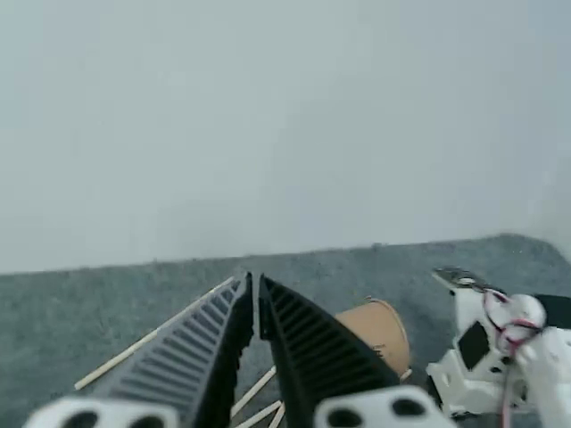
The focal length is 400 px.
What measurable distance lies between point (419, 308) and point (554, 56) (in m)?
0.408

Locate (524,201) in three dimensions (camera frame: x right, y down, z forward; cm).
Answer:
(42.0, -2.2, 70.9)

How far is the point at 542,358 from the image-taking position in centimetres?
22.4

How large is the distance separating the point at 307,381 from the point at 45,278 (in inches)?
17.60

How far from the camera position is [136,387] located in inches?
3.17

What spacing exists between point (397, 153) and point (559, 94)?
29.1 centimetres

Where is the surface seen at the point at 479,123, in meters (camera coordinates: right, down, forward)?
(0.278, -0.130, 0.577)

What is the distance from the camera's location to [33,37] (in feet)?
1.105

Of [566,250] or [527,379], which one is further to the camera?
[566,250]

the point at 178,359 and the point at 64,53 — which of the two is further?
the point at 64,53

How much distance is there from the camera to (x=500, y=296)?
0.272m

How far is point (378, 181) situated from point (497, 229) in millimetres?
304

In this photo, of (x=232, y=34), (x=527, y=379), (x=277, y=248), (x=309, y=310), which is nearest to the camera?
(x=309, y=310)

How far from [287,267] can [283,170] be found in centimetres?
13.1

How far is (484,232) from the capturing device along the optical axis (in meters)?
0.708

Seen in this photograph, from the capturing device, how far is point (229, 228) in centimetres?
50.2

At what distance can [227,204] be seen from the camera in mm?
485

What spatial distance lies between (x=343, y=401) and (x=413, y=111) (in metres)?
0.505

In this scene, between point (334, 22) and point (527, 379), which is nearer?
point (527, 379)

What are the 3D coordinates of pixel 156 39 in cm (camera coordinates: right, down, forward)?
(-11.8, -16.2, 37.4)

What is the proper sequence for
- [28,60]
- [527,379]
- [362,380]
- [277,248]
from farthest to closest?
[277,248]
[28,60]
[527,379]
[362,380]

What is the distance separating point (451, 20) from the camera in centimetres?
47.9

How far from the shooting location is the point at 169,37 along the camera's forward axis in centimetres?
37.8
